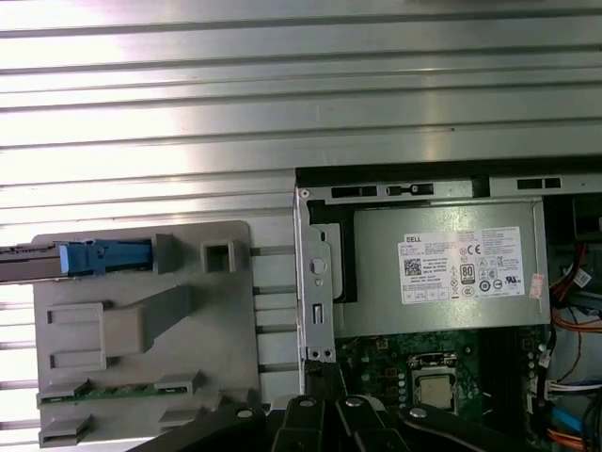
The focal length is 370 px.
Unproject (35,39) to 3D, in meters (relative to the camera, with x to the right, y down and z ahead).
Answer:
(-0.275, -0.198, 0.381)

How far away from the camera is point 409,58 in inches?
15.41

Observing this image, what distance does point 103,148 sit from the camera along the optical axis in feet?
1.248

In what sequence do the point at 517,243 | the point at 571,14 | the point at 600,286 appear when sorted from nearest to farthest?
1. the point at 517,243
2. the point at 600,286
3. the point at 571,14

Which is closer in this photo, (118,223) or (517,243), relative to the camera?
(517,243)

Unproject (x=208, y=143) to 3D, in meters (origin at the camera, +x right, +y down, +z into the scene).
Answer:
(-0.096, -0.089, 0.383)

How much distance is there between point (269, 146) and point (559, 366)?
0.364m

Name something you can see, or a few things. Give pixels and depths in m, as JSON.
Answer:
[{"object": "disk", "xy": [94, 256], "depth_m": 0.240}]

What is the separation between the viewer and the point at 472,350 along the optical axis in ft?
1.203

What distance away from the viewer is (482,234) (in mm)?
228

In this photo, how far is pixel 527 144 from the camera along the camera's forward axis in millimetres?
392

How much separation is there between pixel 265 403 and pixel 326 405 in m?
0.284

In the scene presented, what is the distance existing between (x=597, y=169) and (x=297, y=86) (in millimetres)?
271

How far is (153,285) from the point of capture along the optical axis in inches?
14.57

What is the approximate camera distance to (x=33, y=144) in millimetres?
379

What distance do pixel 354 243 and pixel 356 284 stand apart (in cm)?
2.4

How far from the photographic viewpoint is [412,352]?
36.6cm
